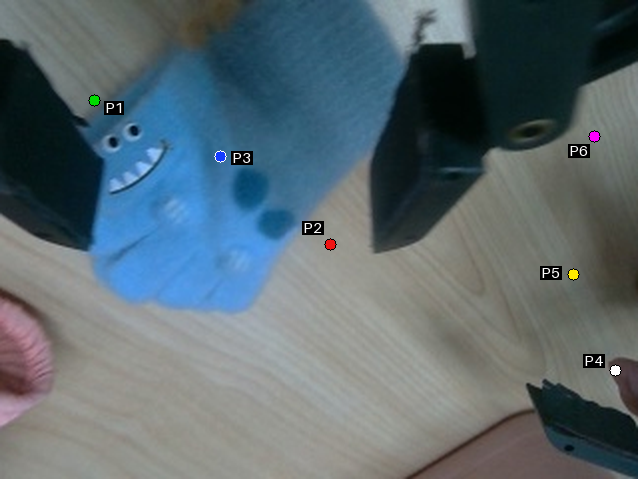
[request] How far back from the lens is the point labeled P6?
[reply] 0.193 m
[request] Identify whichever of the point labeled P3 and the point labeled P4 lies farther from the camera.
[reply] the point labeled P4
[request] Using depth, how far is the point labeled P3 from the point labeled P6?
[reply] 0.158 m
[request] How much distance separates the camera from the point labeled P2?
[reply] 0.191 m
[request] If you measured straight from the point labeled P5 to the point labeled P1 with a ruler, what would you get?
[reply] 0.235 m
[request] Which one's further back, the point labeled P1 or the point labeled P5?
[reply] the point labeled P5
